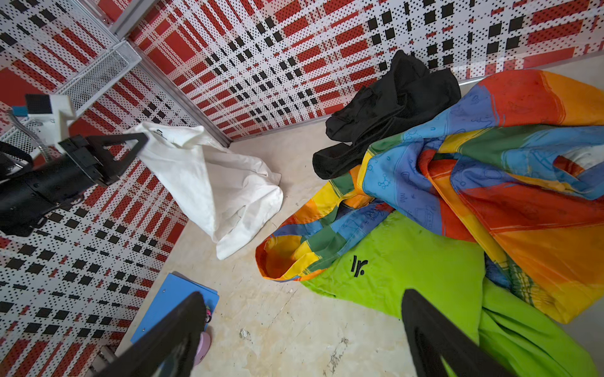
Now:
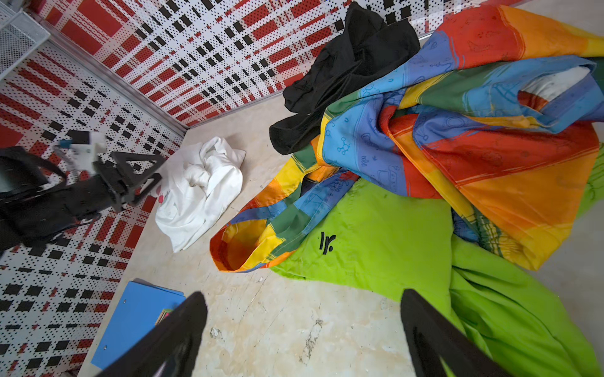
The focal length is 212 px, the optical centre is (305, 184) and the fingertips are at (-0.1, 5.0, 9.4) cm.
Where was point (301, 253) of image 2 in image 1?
[332, 272]
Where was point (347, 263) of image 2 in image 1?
[378, 288]
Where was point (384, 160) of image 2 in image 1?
[422, 199]
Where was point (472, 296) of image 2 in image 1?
[501, 339]
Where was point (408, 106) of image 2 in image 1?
[447, 152]
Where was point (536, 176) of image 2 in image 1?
[572, 235]
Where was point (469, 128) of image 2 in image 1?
[506, 180]
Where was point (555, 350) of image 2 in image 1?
out of view
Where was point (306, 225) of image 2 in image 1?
[342, 247]
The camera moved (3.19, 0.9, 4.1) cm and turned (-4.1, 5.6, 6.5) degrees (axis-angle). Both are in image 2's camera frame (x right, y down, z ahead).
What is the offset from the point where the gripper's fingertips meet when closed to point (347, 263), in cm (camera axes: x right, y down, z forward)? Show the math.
Match in image 1: (378, 288)
Lens distortion: small
With the camera's turn undone = (378, 288) rotated by (4.1, -5.6, -6.5) degrees = (363, 260)
Disparity in x = 363 - 347 = 16 px
Pixels from centre = 363 - 305 = 58 px
Depth = (focal length × move right - pixels from centre × move ahead) / disparity = (212 × 3.19 - 58 × 4.1) / 16 = (676.28 - 237.8) / 16 = 438.48 / 16 = 27.4 cm
Right of the camera ≈ 5.5 cm
Down from the camera ≈ 9.6 cm
Offset = (right, down, depth) - fingertips = (5.5, 9.6, 27.4) - (-0.1, 5.0, 9.4) = (5.6, 4.6, 18.0) cm
Between the fingers? no
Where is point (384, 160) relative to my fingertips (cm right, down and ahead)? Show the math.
Match in image 1: (422, 199)
Lens distortion: small
With the camera's turn undone = (422, 199) rotated by (4.1, -5.6, -6.5) degrees = (396, 172)
Disparity in x = 396 - 384 = 12 px
Pixels from centre = 396 - 305 = 91 px
Depth = (focal length × move right - pixels from centre × move ahead) / disparity = (212 × 3.19 - 91 × 4.1) / 12 = (676.28 - 373.1) / 12 = 303.18 / 12 = 25.3 cm
Right of the camera ≈ 9.5 cm
Down from the camera ≈ -2.7 cm
Offset = (right, down, depth) - fingertips = (9.5, -2.7, 25.3) - (-0.1, 5.0, 9.4) = (9.6, -7.7, 15.9) cm
Between the fingers? no
